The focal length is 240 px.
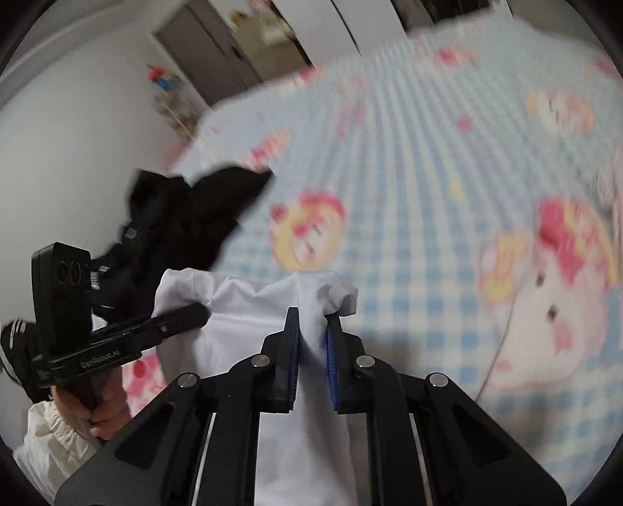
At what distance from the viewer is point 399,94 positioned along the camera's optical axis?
16.68 inches

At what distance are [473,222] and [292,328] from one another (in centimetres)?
21.7

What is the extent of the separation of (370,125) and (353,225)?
0.262 meters

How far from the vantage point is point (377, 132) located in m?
0.389

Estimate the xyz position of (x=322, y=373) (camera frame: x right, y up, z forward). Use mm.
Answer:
(5, -54, 100)

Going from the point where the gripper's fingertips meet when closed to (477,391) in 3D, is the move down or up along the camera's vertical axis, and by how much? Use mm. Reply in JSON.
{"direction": "down", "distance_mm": 65}

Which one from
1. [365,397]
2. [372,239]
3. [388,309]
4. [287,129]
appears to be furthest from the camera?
[287,129]

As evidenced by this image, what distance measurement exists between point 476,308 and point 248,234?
1.019 ft

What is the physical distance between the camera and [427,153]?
301 mm

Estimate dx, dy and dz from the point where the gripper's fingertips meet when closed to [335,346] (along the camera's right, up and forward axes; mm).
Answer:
(9, 1, -41)

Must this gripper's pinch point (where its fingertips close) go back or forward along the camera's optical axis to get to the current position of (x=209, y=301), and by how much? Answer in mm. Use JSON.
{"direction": "forward", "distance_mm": 39}

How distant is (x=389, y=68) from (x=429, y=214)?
0.585m

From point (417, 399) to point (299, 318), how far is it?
0.062 metres

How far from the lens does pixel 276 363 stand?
80 millimetres

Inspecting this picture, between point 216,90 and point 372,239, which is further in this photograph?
point 216,90

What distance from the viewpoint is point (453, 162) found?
265 mm

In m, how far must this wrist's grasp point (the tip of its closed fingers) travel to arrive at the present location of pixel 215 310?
0.085

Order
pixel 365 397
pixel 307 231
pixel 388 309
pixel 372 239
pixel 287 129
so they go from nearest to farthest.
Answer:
pixel 365 397 < pixel 388 309 < pixel 372 239 < pixel 307 231 < pixel 287 129

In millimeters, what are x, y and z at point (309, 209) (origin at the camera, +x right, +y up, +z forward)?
(-1, 64, 329)

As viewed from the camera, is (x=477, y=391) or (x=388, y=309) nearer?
(x=477, y=391)

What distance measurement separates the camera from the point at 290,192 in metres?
0.370

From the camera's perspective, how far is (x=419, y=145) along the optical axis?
0.317 m

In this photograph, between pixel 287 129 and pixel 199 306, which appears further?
pixel 287 129

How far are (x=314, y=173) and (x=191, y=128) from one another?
2.568m

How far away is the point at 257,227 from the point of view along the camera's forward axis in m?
0.353

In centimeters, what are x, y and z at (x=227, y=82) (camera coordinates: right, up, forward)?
(-93.4, 194.8, 206.5)

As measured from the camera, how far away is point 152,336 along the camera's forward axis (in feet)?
0.457
